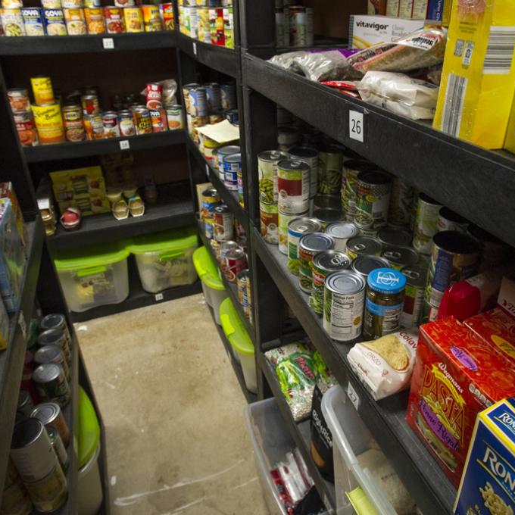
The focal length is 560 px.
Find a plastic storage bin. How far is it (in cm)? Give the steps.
Location: (239, 342)
Edges: (224, 299), (256, 392)
Apparent size = √((256 - 224)² + (392 - 299)²) = 98 px
Physical size ≈ 29.8 cm
Depth = focal length · physical size / apparent size = 560 · 29.8 / 98 = 170.3 cm
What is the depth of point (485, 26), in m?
0.481
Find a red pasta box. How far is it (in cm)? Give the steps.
Location: (456, 389)
Edges: (450, 480), (465, 326)
Apparent size = √((465 - 450)² + (480 - 326)²) = 155 px
Physical size ≈ 17.4 cm
Depth = focal length · physical size / apparent size = 560 · 17.4 / 155 = 62.9 cm
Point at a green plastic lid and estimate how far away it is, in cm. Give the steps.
Location: (86, 429)
Edges: (81, 386), (86, 463)
Apparent size = √((86 - 81)² + (463 - 386)²) = 77 px
Physical size ≈ 19.4 cm
Depth = focal length · physical size / apparent size = 560 · 19.4 / 77 = 141.1 cm
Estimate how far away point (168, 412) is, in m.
1.736
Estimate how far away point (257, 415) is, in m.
1.410
